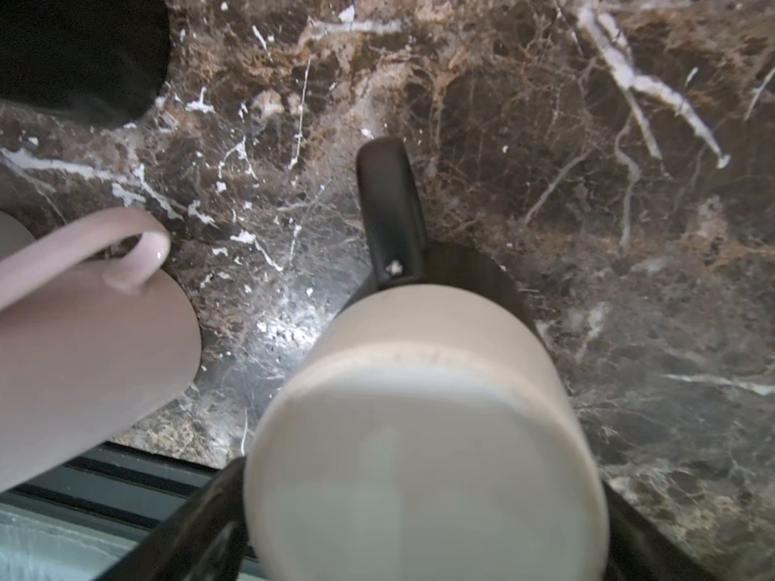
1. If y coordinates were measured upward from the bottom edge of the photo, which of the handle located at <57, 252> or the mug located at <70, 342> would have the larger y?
the handle
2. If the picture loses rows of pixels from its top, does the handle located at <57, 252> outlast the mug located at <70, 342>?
no
